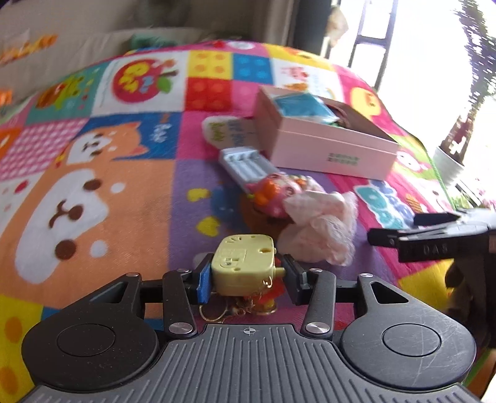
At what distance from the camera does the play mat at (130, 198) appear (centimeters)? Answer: 20.3 cm
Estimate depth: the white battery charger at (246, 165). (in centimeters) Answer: 26.3 cm
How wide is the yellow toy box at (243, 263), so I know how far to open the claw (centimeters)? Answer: 3.4 cm
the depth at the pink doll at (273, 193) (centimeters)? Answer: 19.2 cm
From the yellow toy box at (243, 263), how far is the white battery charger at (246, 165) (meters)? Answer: 0.162 m
